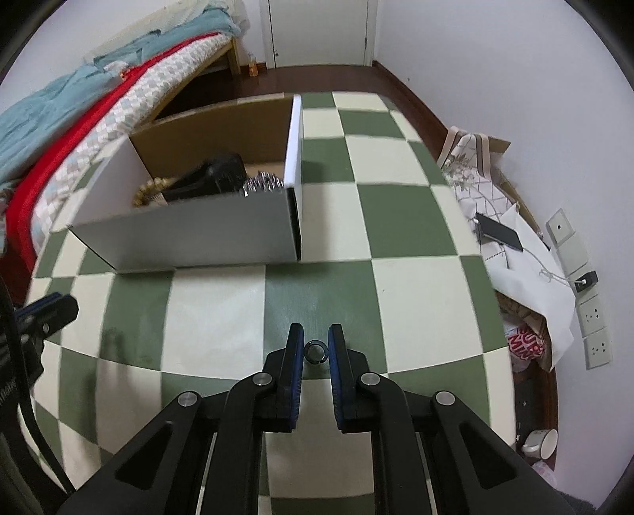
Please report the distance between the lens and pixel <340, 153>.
23.1 centimeters, roughly.
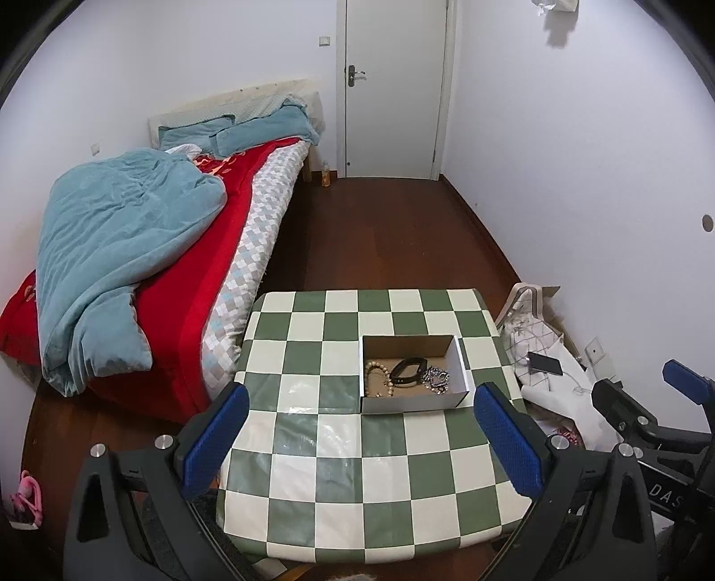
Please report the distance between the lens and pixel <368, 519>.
32.5 centimeters, roughly.
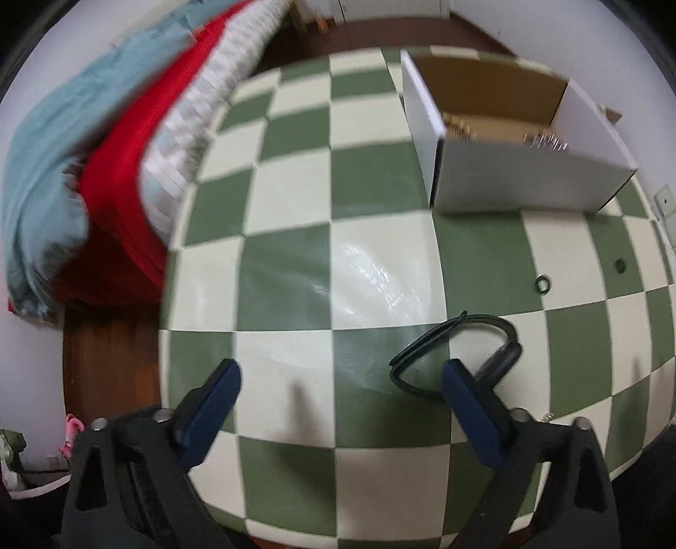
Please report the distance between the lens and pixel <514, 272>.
15.0 centimeters, roughly.
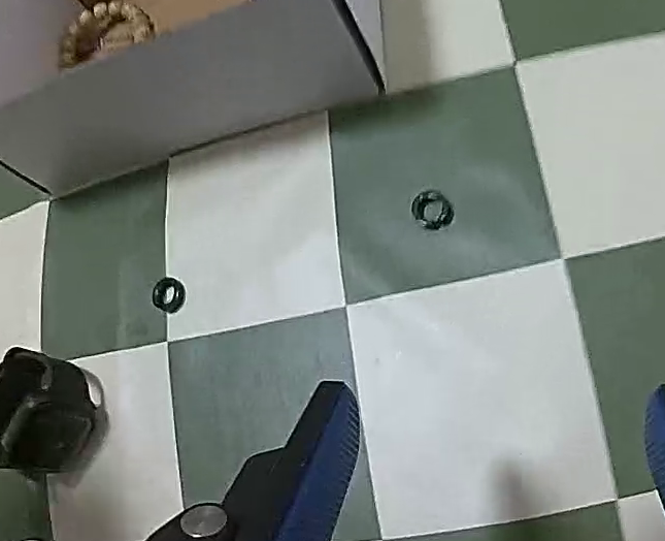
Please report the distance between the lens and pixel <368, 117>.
24.0 centimeters, roughly.
